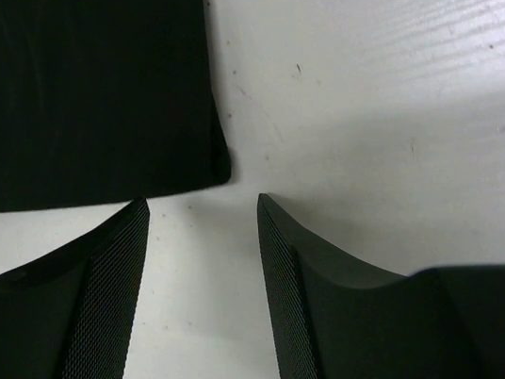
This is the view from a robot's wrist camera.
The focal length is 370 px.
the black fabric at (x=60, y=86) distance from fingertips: 12.2 centimetres.
